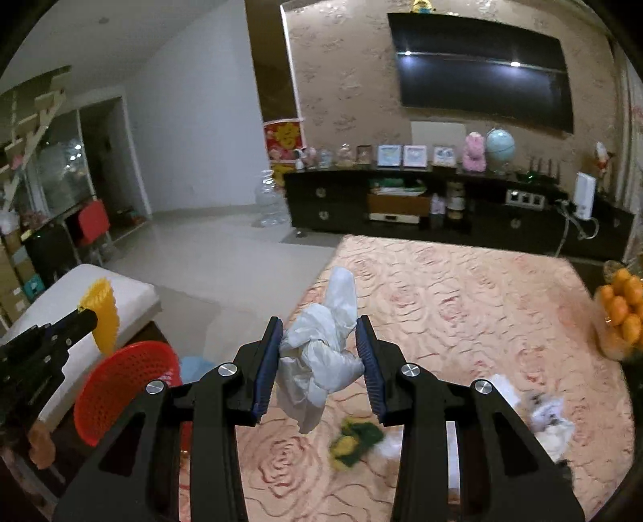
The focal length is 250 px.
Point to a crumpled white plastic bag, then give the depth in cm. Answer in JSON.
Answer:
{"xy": [321, 353], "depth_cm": 10.3}

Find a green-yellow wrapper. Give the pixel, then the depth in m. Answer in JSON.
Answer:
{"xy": [354, 439], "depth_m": 0.201}

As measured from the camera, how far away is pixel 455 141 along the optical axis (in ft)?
4.22

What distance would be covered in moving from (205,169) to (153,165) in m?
1.08

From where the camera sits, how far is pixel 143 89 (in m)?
1.96

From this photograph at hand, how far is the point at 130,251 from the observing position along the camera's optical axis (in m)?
2.14

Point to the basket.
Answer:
(120,389)

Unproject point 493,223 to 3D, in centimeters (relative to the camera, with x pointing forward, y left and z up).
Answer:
(103.4, -89.1, 21.4)

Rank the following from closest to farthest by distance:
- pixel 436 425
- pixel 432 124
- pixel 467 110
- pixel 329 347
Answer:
1. pixel 436 425
2. pixel 329 347
3. pixel 467 110
4. pixel 432 124

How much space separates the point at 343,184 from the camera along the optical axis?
4.432ft

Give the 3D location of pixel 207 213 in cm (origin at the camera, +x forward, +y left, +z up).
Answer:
(253.1, 125.0, 56.9)

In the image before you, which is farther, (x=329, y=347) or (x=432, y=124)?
(x=432, y=124)

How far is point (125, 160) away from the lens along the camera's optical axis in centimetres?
268.8

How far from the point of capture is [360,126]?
4.992ft

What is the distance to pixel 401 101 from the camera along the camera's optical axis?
47.66 inches

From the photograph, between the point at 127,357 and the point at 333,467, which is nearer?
the point at 333,467

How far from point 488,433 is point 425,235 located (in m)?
1.39

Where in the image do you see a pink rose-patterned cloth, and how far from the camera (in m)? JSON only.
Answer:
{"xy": [461, 304], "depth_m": 0.383}

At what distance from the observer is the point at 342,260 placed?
566mm

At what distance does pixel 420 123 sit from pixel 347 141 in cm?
54.0

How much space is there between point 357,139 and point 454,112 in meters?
0.71
